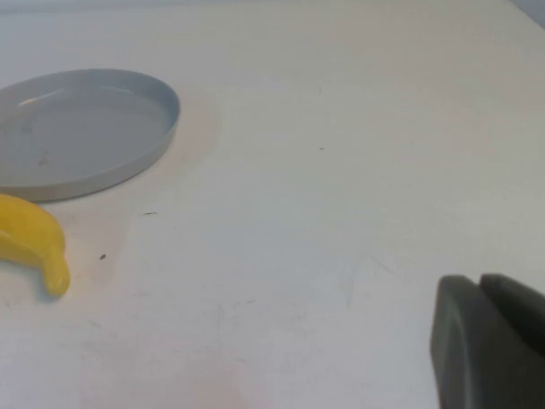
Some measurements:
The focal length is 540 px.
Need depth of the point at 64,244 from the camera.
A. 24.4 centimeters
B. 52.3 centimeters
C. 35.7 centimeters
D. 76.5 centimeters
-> C. 35.7 centimeters
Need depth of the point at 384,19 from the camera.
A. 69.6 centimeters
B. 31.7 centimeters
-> A. 69.6 centimeters
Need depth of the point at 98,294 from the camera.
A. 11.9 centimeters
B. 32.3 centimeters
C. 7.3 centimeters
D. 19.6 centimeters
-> B. 32.3 centimeters
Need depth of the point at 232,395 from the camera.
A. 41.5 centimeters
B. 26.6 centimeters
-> B. 26.6 centimeters
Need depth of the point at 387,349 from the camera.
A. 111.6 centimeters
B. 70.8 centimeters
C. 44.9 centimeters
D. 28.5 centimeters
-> D. 28.5 centimeters
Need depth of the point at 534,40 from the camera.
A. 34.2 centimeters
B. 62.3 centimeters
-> B. 62.3 centimeters
